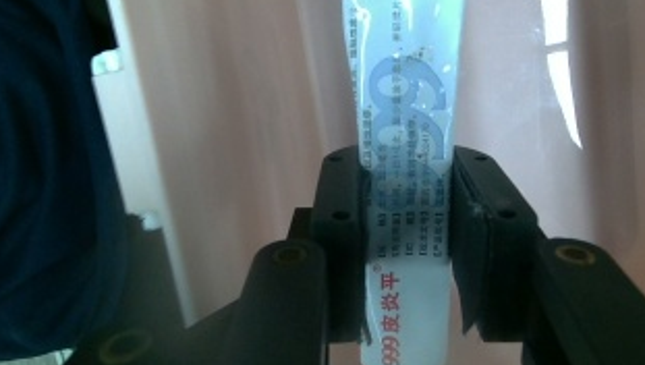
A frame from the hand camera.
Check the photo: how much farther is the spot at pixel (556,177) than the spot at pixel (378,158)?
It's 11.0 cm farther away.
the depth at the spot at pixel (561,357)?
I'd say 6.5 cm.
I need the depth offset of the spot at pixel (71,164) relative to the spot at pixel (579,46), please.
The spot at pixel (71,164) sits 11.6 cm further back.
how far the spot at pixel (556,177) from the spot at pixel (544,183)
About 0.6 cm apart.
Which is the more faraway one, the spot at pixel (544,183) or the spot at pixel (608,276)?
It would be the spot at pixel (544,183).
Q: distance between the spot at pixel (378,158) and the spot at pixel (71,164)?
It's about 27.0 cm.
